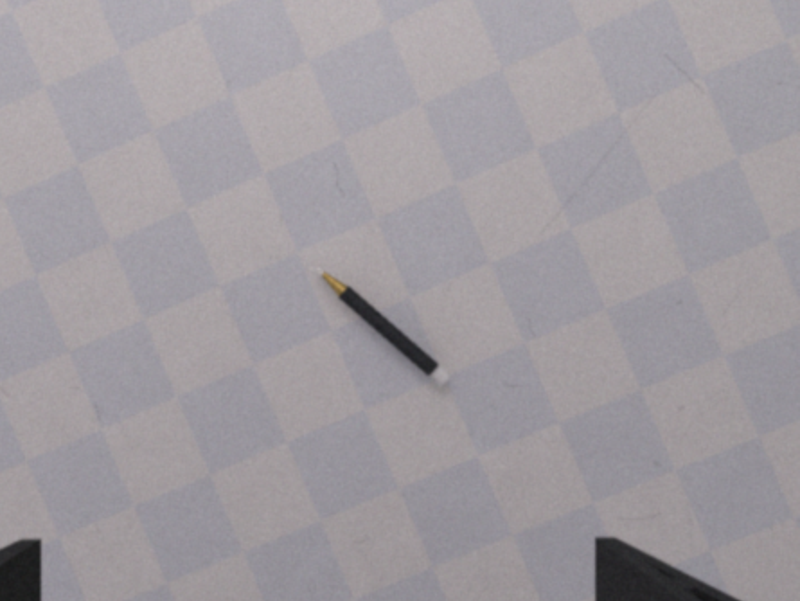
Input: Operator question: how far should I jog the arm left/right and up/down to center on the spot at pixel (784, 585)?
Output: Right 0.231 m, then down 0.096 m.
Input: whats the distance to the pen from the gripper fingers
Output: 0.189 m.
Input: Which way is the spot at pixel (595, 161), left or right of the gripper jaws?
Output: Right.
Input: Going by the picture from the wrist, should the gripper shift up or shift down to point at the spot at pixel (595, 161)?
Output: Up.
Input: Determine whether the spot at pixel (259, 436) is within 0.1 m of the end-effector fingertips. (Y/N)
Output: N.
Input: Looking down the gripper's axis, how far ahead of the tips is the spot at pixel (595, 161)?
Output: 0.185 m.
